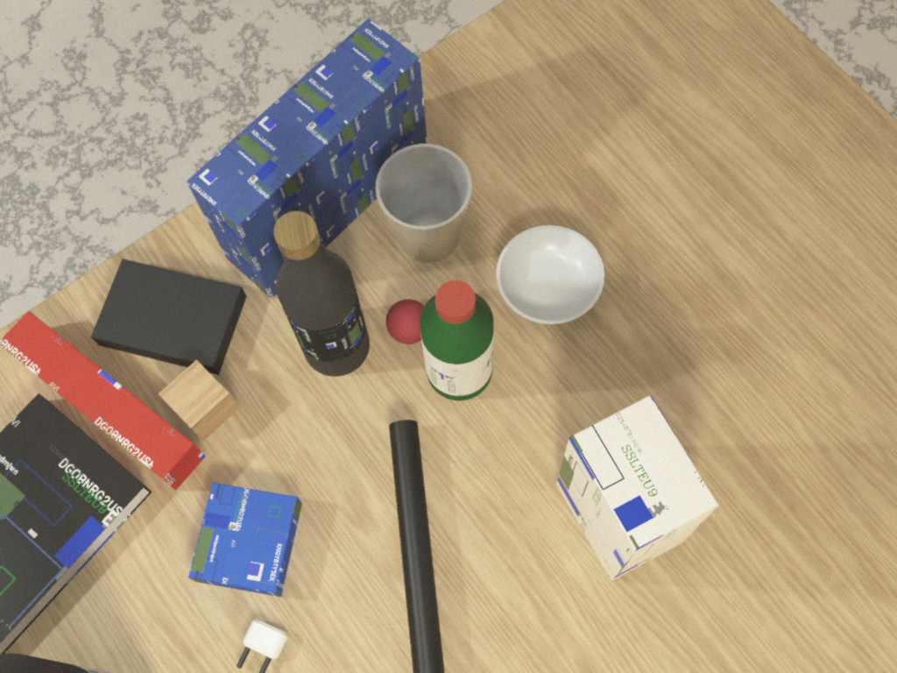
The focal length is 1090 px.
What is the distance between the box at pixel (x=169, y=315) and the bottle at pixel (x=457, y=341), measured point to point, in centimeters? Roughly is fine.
29 centimeters
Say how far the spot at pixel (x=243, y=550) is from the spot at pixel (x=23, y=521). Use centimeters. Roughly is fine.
19 centimeters
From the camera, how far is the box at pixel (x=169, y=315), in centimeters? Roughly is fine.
97 centimeters
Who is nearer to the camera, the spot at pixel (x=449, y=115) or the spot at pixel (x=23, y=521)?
the spot at pixel (x=23, y=521)
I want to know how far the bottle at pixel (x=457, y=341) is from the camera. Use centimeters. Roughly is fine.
84 centimeters
